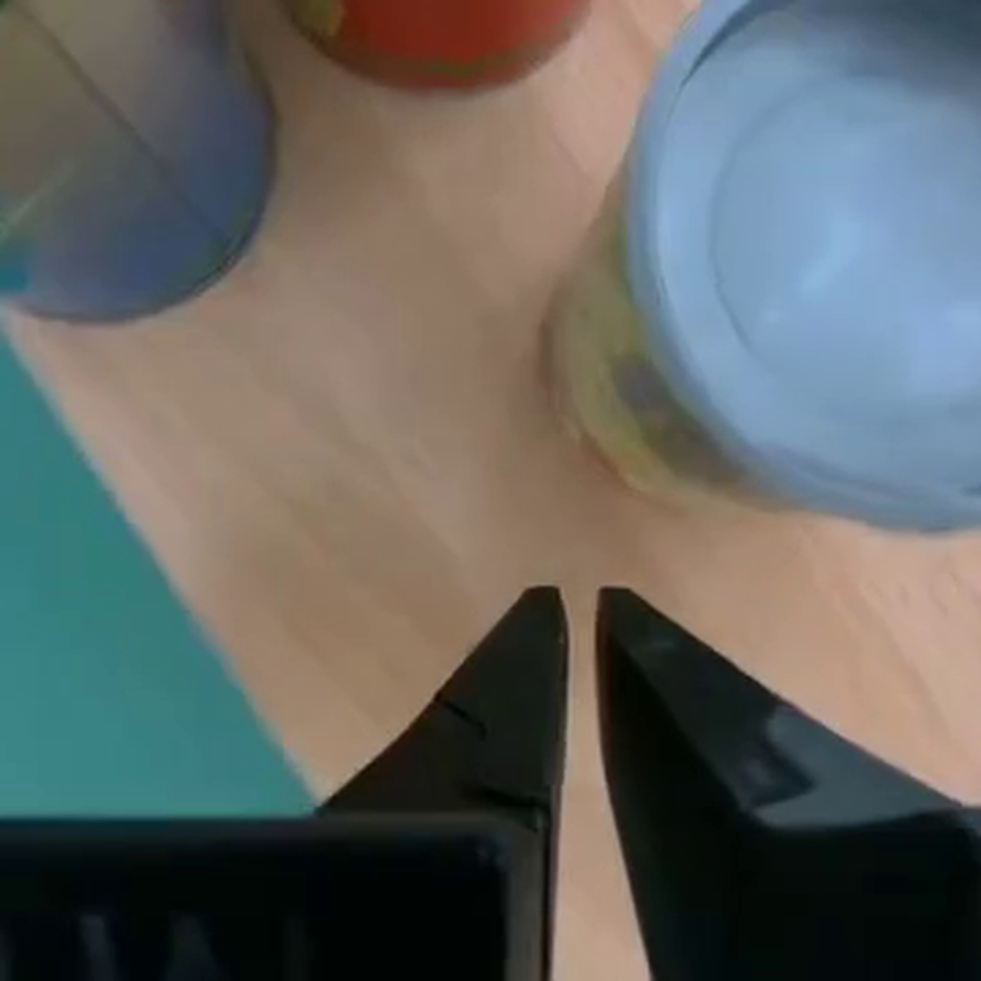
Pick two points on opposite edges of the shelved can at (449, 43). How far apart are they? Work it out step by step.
Physical span: about 4.6 cm
Endpoints: (317, 43), (559, 43)
Apparent span = 559 - 317 = 242 px
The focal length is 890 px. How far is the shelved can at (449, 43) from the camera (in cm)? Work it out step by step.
Depth = focal length * physical span / apparent span = 890 * 4.6 / 242 = 16.9 cm
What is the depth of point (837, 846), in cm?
4.6
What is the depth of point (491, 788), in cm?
6.1
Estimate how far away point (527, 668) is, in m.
0.082
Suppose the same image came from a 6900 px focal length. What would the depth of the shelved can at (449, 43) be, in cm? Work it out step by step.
Depth = focal length * physical span / apparent span = 6900 * 4.6 / 242 = 131.2 cm
